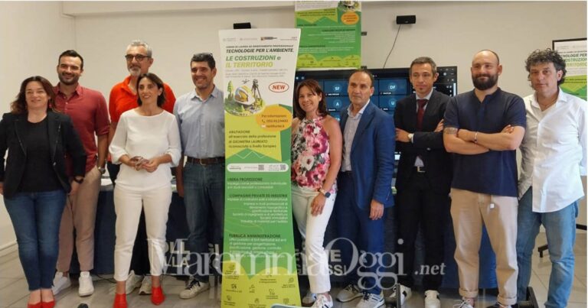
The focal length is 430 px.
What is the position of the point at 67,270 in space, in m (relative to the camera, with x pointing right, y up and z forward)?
(-1.73, -0.89, 3.31)

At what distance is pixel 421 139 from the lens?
8.99 ft

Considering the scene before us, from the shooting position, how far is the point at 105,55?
5.44 meters

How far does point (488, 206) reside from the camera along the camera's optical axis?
2.57 m

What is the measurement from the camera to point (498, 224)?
101 inches

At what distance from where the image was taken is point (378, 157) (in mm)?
2791

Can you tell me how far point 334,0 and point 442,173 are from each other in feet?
8.73

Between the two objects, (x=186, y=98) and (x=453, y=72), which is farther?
(x=453, y=72)

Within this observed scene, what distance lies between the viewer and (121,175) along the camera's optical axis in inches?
116

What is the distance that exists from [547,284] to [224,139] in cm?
277

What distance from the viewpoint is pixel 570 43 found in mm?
4070

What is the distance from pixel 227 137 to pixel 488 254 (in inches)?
77.6

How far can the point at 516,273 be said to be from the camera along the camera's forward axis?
8.54ft

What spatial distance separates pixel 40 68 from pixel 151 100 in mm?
2705

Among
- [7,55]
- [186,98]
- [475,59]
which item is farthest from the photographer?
[7,55]

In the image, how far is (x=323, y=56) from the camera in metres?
4.78

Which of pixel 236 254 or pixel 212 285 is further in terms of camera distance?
pixel 212 285

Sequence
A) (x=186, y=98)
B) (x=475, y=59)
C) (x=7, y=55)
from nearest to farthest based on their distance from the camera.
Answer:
(x=475, y=59) → (x=186, y=98) → (x=7, y=55)

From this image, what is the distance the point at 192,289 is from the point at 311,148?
4.73ft

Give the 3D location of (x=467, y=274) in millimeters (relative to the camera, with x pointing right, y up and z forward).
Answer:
(1100, -767, 2744)

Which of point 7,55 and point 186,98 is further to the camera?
point 7,55

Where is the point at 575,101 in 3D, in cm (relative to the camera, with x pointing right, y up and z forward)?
(164, 31, 253)

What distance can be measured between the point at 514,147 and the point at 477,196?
364mm
